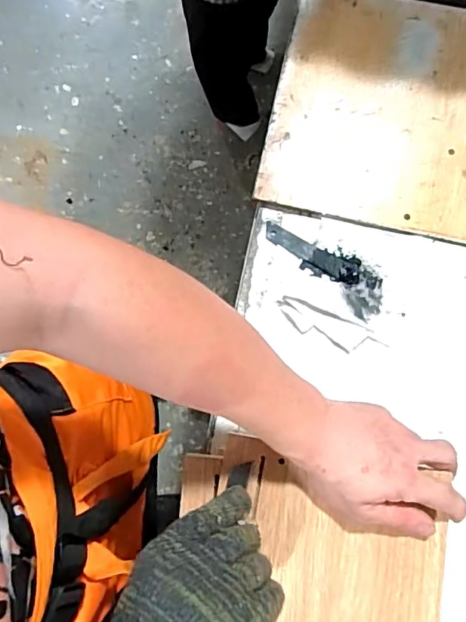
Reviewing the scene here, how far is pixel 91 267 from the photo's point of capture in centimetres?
24.1

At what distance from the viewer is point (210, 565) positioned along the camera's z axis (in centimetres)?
33.2

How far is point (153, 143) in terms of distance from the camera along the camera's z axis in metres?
1.372

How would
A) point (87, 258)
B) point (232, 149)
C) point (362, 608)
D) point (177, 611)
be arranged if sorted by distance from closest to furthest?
point (87, 258), point (177, 611), point (362, 608), point (232, 149)

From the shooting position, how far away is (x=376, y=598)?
0.399 meters

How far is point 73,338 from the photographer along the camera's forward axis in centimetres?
26.3

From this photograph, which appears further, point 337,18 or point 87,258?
point 337,18

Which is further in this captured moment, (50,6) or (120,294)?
(50,6)

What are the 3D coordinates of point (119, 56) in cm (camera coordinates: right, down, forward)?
(-32.1, -72.9, 140.4)

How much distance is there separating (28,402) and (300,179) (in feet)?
1.089

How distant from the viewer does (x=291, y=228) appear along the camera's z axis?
19.72 inches

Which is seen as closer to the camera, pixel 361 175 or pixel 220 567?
pixel 220 567

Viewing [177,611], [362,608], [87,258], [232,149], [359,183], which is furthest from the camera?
[232,149]

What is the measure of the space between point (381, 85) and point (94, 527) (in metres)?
0.503

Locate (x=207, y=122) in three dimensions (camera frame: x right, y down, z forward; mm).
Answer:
(-69, -527, 1368)

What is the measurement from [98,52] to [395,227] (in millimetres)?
1242

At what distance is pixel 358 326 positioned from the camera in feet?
1.585

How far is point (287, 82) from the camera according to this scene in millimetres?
518

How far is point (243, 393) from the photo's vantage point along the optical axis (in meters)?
0.325

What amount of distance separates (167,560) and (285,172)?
0.359m

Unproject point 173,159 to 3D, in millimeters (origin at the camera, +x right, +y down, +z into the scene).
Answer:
(-163, -424, 1374)

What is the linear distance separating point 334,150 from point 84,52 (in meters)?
1.172

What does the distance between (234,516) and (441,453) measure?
17.0 cm
